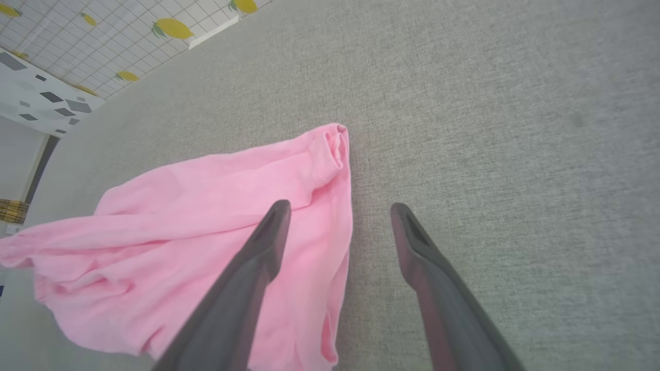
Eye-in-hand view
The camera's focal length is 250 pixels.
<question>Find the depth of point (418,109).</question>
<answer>0.158 meters</answer>
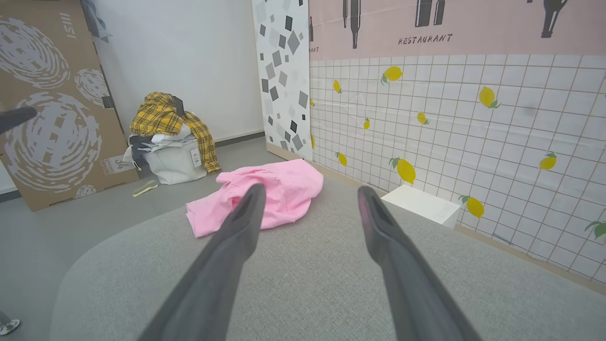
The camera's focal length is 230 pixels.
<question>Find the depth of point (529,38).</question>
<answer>0.541 meters</answer>
